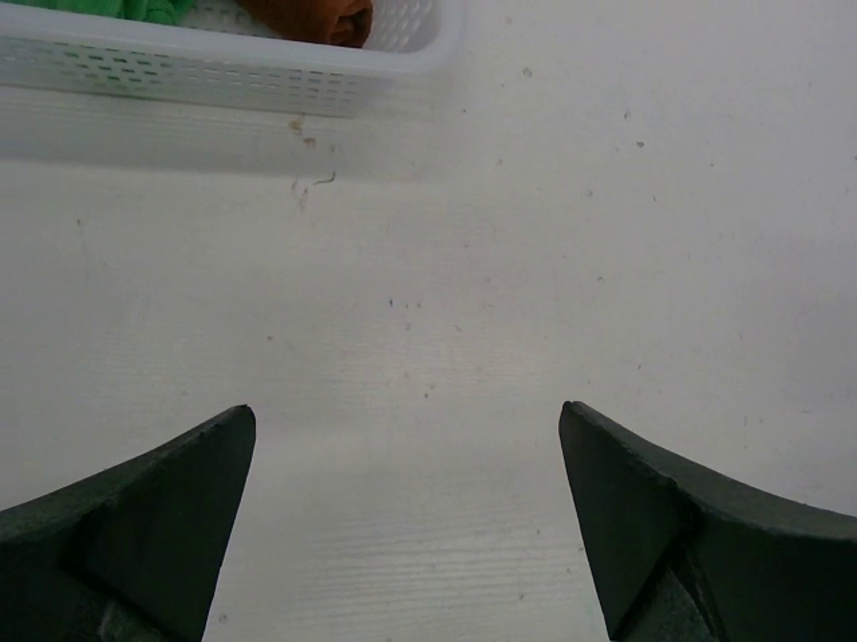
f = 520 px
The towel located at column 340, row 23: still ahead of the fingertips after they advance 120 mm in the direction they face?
Yes
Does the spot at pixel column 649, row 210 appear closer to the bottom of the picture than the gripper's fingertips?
No.
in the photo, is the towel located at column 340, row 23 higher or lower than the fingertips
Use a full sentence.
The towel located at column 340, row 23 is higher in the photo.
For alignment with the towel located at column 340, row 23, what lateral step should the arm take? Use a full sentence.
Measured sideways from the fingers, the position of the towel located at column 340, row 23 is 49 mm left.
